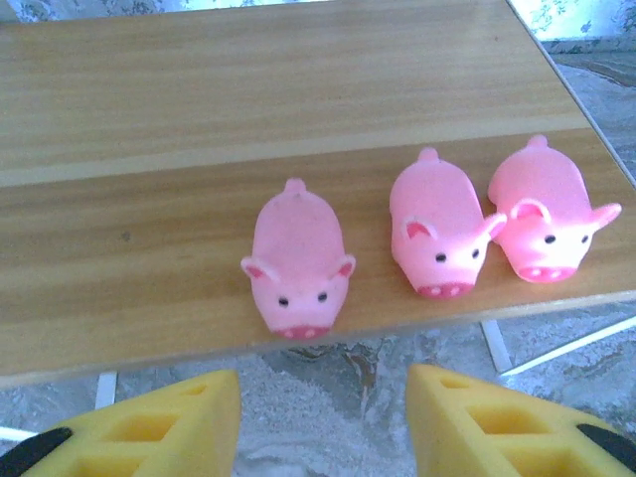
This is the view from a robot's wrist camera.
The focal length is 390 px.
Roughly where is the pink toy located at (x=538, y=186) relative to the camera, in cm? Use x right, y down, z forward for the axes and give x, y, z.
(7.3, -1.7, 12.8)
How is the pink pig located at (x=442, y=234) positioned relative to the gripper's fingertips? Answer with x, y, z in cm, where the camera axes are x right, y down, z forward.
(3.6, -3.7, 2.4)
